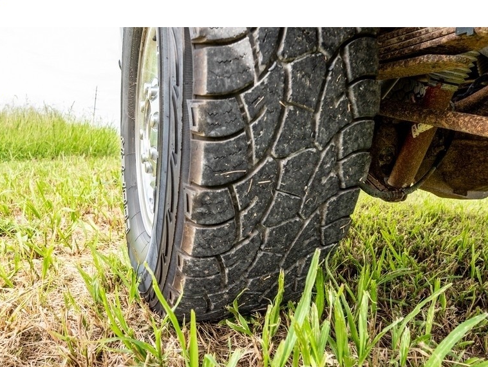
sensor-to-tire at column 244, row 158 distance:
59.8cm
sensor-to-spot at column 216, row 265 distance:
66.1cm
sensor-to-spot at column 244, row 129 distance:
58.5cm
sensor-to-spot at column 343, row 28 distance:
57.6cm
